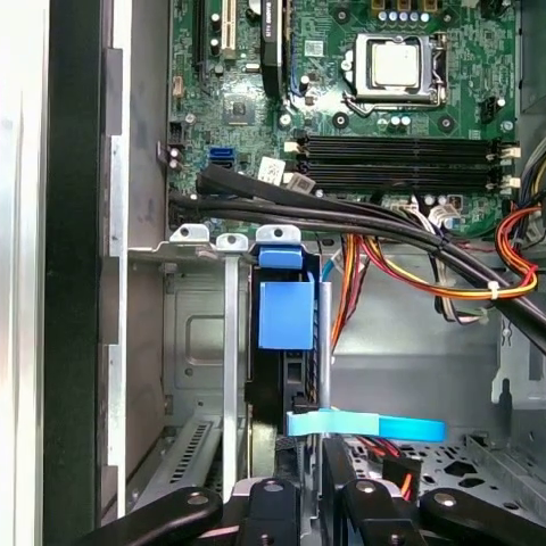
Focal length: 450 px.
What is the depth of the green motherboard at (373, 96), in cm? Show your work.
Actual span ≈ 24.7 cm
Edges: (171, 96), (514, 96)
Span in the image = 514 - 171 = 343 px
Distance from the camera = focal length × actual span / span in the image = 450 × 24.7 / 343 = 32.4 cm
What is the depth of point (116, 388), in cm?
16.5
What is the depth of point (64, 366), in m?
0.158
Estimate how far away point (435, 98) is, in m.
0.318
